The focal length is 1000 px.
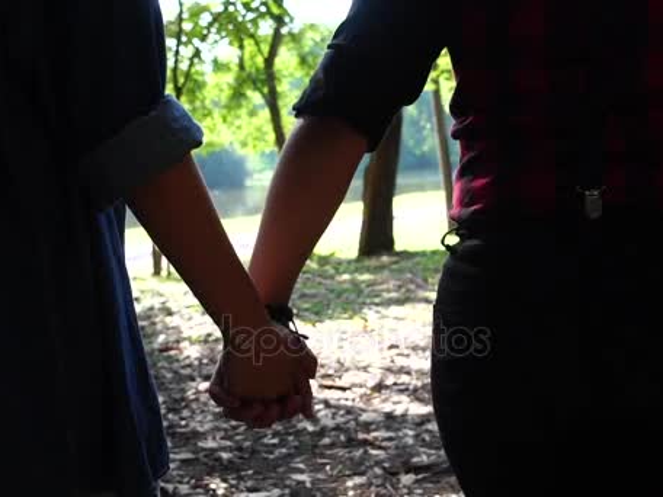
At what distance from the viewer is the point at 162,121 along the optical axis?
1.33 metres

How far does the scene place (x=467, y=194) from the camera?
147cm

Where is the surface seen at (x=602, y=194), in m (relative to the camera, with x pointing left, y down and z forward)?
(-0.37, -0.07, 1.35)

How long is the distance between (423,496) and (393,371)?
240cm

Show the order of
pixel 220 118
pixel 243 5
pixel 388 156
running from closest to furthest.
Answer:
pixel 243 5 → pixel 388 156 → pixel 220 118

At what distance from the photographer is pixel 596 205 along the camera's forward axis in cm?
134

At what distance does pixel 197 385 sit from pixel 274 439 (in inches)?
59.3

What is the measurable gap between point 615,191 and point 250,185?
4835 cm

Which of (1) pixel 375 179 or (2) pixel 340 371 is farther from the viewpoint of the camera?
(1) pixel 375 179

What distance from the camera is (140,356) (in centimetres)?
148

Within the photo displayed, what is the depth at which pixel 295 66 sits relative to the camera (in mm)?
18152

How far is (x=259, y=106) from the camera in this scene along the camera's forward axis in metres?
21.3

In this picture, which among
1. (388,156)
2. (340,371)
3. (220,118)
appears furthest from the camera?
(220,118)

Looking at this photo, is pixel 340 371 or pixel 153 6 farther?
pixel 340 371

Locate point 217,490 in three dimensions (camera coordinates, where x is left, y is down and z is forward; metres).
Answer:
(0.50, 1.07, 4.42)

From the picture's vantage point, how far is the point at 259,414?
61.9 inches

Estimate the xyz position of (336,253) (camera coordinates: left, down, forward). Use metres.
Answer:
(-0.08, 0.08, 16.11)

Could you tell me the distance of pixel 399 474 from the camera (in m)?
4.52

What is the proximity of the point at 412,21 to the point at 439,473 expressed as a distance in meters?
3.31

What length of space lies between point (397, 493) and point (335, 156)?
9.55ft

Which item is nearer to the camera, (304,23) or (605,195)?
(605,195)

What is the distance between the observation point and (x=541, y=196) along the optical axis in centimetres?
137

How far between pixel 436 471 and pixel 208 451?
1185 mm
